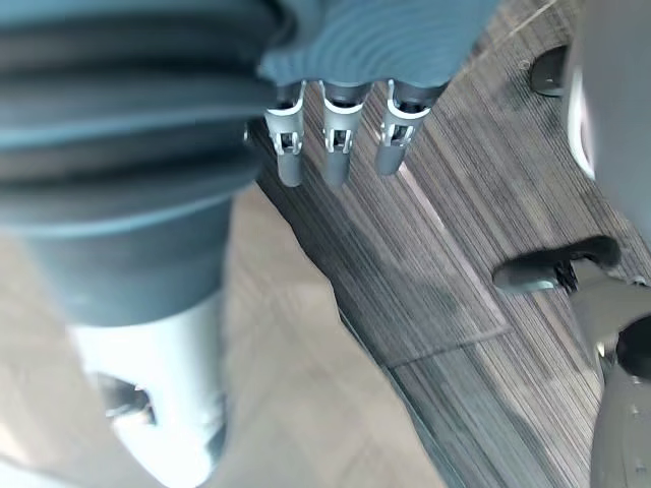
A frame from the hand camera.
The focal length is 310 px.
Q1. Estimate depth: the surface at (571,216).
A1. 524 mm.

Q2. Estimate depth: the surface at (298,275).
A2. 505 mm.

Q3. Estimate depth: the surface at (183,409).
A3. 107 mm.

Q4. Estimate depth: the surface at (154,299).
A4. 69 mm.

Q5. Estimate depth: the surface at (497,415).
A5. 682 mm.

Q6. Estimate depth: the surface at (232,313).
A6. 397 mm.

